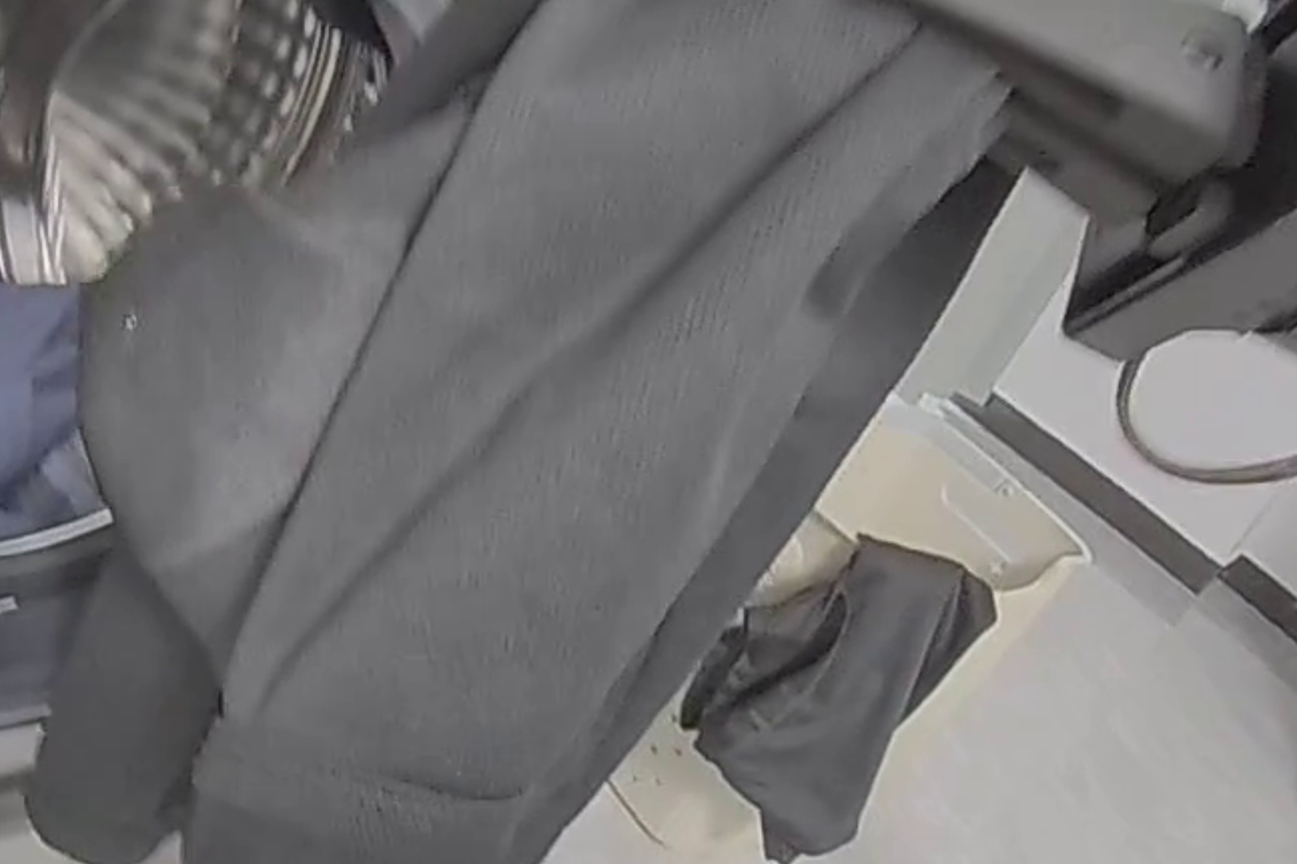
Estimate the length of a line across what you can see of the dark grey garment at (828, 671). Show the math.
Physical size ≈ 21.1 cm
Endpoints: (746, 796), (910, 549)
Apparent size = √((910 - 746)² + (796 - 549)²) = 296 px
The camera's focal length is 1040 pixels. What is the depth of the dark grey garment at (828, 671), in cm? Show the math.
Depth = focal length × physical size / apparent size = 1040 × 21.1 / 296 = 74.1 cm
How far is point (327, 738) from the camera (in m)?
0.163
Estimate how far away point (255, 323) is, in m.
0.170
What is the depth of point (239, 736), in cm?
16.6
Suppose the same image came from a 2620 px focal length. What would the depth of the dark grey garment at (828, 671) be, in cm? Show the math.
Depth = focal length × physical size / apparent size = 2620 × 21.1 / 296 = 186.8 cm
